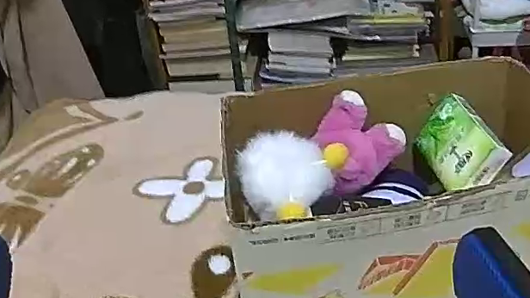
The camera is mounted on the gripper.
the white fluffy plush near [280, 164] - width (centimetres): 5.3
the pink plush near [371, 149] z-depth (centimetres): 37.8
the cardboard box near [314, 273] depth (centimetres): 29.6
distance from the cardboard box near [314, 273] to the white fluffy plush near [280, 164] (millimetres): 69
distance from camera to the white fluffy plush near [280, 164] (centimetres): 32.0
